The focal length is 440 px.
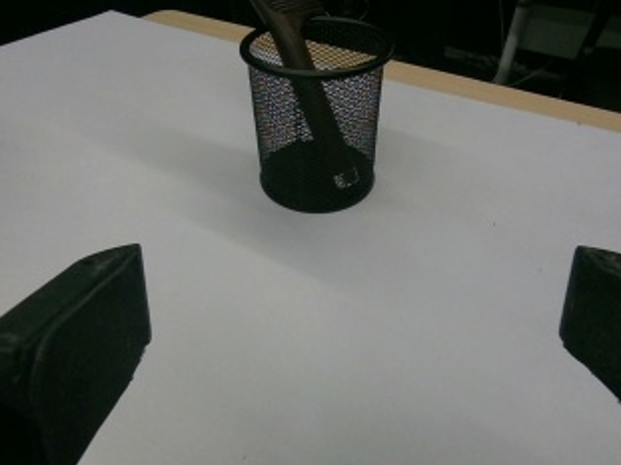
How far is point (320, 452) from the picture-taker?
0.595 ft

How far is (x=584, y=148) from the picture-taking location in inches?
13.42

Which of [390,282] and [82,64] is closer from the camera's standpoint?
[390,282]

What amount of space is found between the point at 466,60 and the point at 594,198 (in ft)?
6.186

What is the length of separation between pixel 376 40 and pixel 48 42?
445 mm

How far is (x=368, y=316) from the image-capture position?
231 mm

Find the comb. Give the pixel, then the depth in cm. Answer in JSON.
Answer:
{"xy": [292, 32], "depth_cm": 26.5}

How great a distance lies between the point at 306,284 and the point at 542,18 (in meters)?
1.581

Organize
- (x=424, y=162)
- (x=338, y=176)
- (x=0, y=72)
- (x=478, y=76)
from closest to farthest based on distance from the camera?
(x=338, y=176)
(x=424, y=162)
(x=0, y=72)
(x=478, y=76)

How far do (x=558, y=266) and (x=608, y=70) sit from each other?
94.2 cm

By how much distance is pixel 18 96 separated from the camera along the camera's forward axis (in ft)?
1.371

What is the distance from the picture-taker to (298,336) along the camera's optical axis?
8.74 inches

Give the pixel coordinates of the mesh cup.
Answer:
[318, 122]

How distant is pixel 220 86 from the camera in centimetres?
43.0

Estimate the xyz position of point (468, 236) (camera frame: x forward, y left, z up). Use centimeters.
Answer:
(27.4, -10.0, -0.3)

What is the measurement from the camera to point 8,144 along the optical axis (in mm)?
357

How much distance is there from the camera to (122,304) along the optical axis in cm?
7.8

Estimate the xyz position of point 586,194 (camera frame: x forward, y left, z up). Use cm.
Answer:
(30.2, -19.4, 2.7)

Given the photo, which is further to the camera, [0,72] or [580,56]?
[580,56]
